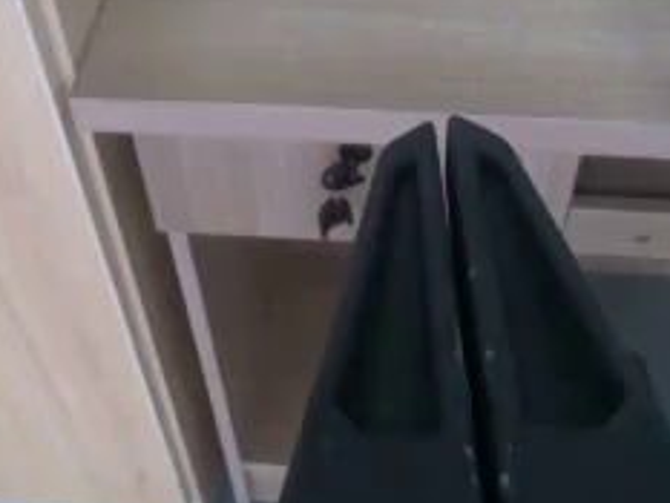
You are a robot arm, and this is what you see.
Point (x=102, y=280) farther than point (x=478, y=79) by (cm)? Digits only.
10.9
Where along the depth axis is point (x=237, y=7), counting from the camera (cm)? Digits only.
53.8
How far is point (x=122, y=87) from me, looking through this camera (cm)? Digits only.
49.9
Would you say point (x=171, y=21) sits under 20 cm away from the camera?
no
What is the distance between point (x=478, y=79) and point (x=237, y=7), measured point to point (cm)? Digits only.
14.6
